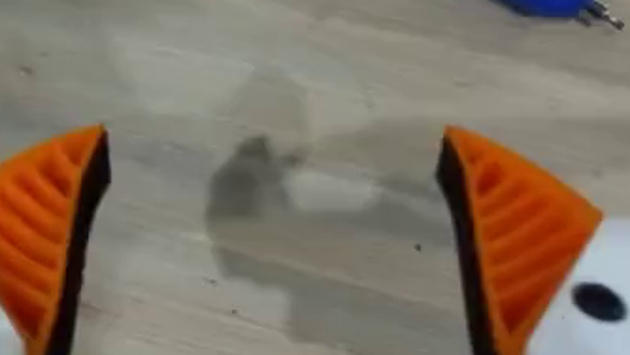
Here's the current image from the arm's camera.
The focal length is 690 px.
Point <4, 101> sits 40.0 cm from the camera.
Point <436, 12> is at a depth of 40.1 cm.
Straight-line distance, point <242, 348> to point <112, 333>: 7.8 cm.
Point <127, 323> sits 41.1 cm from the camera.
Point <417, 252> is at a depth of 41.1 cm.
